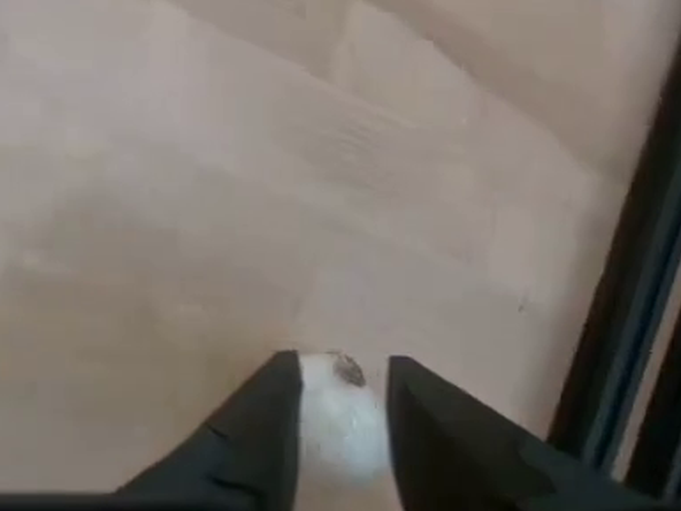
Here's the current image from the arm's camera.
The spot at pixel <356, 492> is how far from the camera (centimetres)?
23.2 cm
Taking the spot at pixel <359, 259> as the closer one, how much farther is the spot at pixel <657, 322> (centimetres)?
4.6 cm
Estimate the distance from the camera to the spot at pixel <598, 469>. [centimetres]
26.1 cm
Depth estimate for the spot at pixel <526, 177>, please. [centimetres]
25.7 cm
